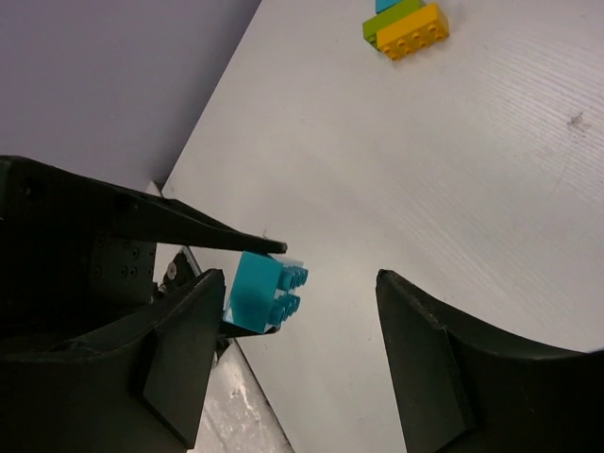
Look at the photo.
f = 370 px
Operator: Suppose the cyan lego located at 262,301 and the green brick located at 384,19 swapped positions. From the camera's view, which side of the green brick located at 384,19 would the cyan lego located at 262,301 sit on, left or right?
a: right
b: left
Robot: a
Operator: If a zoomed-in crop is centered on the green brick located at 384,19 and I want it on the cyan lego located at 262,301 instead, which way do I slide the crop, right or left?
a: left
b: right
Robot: a
